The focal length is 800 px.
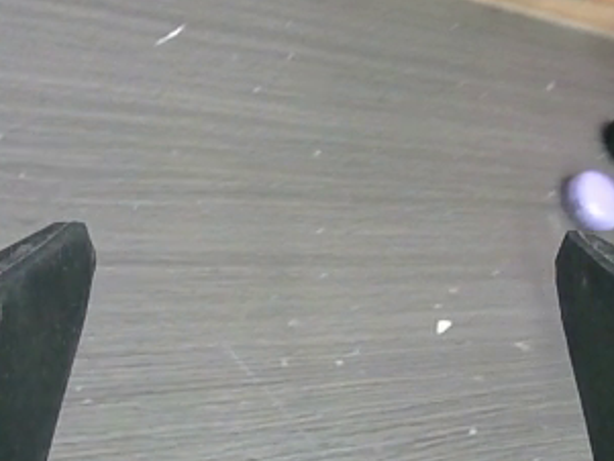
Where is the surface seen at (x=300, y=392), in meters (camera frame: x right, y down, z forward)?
(-0.003, 0.083, 0.426)

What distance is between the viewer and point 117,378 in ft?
1.242

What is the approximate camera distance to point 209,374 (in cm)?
40.3

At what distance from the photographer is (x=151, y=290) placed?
40.4 cm

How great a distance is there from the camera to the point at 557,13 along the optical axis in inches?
27.33

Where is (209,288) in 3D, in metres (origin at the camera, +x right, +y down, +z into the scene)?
(-0.050, 0.029, 0.420)

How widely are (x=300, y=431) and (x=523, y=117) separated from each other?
12.98 inches

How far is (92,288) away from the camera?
1.274 ft

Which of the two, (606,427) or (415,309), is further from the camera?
(415,309)

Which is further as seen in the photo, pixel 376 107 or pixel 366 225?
pixel 376 107

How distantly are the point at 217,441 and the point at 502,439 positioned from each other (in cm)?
18.6

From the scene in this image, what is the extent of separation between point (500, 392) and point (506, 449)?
3.4 centimetres

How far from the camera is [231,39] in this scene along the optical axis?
495 mm

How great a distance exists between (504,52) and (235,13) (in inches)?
9.94

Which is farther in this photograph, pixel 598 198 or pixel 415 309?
pixel 598 198

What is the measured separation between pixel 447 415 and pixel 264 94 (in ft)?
0.719

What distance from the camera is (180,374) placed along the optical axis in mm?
395

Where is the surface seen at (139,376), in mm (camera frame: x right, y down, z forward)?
(-78, 67, 384)

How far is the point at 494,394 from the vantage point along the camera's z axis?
1.622 ft

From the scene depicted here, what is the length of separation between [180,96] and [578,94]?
15.04 inches

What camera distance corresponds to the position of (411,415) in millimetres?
457

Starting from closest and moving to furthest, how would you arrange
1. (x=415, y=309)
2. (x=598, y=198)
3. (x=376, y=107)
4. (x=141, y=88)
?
(x=141, y=88) < (x=415, y=309) < (x=376, y=107) < (x=598, y=198)

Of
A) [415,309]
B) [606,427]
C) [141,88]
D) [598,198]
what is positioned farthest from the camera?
[598,198]
